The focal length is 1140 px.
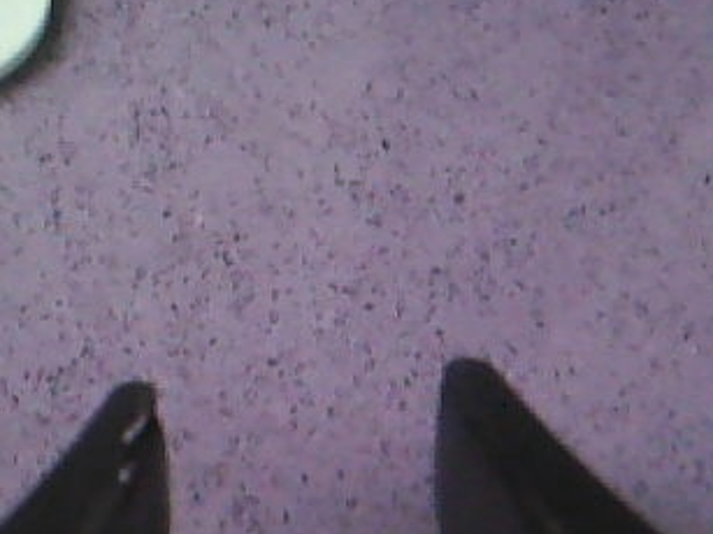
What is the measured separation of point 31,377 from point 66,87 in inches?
3.44

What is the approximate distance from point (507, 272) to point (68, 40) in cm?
14.4

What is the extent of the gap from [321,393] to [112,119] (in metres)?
0.099

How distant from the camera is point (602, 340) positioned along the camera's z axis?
1.013 ft

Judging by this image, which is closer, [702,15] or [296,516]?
[296,516]

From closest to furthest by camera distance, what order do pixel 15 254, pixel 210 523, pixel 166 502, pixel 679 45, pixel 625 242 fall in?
pixel 166 502, pixel 210 523, pixel 15 254, pixel 625 242, pixel 679 45

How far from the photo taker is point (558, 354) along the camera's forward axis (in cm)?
30.6

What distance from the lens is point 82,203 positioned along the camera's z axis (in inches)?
12.16

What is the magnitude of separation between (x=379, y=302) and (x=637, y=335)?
0.068 metres

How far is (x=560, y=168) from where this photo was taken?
33.0 centimetres

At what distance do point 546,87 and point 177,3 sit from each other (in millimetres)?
114

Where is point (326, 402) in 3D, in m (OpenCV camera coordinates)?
(-0.008, 0.034, 0.293)

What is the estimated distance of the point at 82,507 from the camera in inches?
3.47

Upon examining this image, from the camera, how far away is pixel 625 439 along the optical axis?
298mm

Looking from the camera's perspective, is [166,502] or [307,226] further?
[307,226]

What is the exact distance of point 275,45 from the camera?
33.8 cm

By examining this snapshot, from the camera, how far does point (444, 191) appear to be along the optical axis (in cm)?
32.3

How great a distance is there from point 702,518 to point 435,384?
2.77 inches

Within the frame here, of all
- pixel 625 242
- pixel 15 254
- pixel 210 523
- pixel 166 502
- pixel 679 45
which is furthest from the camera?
pixel 679 45

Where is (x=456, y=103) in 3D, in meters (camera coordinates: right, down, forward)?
(0.029, -0.048, 0.336)

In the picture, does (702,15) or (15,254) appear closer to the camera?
(15,254)

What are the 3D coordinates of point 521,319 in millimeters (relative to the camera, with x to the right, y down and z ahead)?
(43, 13, 309)

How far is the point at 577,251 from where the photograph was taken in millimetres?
319
